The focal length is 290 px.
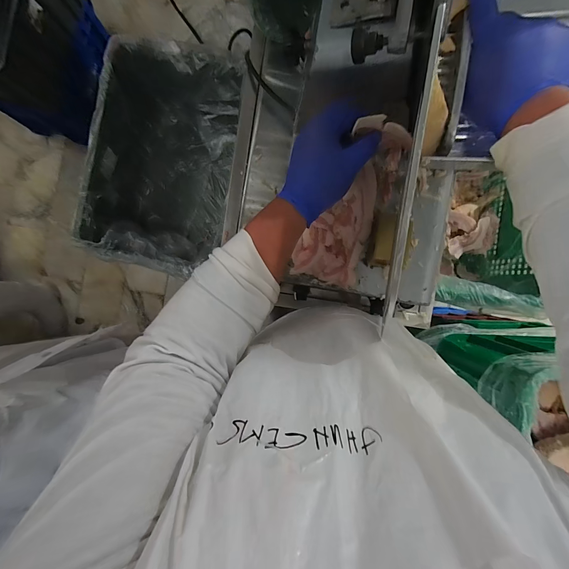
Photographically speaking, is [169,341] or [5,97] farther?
[5,97]

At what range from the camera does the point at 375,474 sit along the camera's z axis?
182mm

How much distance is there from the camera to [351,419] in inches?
8.89

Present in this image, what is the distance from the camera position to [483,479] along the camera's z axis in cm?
19.0

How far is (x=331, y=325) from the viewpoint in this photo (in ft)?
1.190

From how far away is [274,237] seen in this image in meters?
0.312

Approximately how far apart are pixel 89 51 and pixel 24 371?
1.452 m

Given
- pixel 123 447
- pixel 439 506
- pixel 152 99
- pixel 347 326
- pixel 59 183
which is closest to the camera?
pixel 439 506

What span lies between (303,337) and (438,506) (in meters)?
0.209

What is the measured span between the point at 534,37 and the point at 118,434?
1.710ft

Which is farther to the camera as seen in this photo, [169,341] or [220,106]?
[220,106]

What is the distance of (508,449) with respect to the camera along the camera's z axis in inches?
8.58

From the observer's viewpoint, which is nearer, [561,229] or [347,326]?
[561,229]

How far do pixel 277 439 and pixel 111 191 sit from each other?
79.7 centimetres

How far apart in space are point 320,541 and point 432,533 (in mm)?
57

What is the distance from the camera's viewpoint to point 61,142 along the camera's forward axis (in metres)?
1.563

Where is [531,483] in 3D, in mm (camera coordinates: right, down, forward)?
(163, 131, 190)

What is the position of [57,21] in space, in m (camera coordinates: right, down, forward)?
(-0.893, -1.036, 1.133)

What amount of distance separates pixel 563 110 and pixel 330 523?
363 millimetres

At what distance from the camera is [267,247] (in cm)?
31.2

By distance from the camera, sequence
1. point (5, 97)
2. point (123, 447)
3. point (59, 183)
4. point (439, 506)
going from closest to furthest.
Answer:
point (439, 506) → point (123, 447) → point (5, 97) → point (59, 183)

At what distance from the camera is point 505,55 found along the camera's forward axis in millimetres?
307

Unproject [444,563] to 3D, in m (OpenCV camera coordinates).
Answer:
(0.075, 0.130, 0.134)
